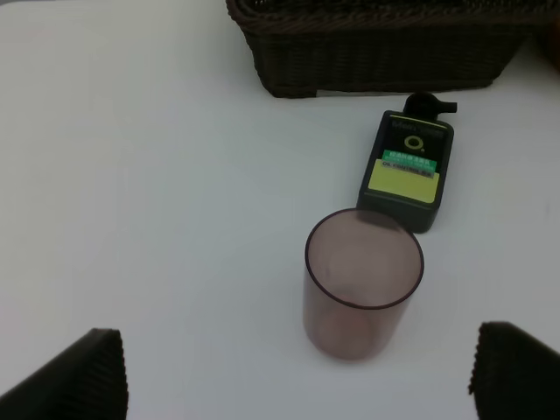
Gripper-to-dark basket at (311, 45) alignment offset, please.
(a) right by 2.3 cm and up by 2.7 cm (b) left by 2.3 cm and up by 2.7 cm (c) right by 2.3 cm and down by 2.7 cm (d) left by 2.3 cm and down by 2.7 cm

(a) right by 2.3 cm and up by 2.7 cm

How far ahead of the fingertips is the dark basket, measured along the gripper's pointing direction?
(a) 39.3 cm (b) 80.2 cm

(a) 39.3 cm

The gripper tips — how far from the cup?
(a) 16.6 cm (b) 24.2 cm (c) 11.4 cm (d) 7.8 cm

(b) 24.2 cm

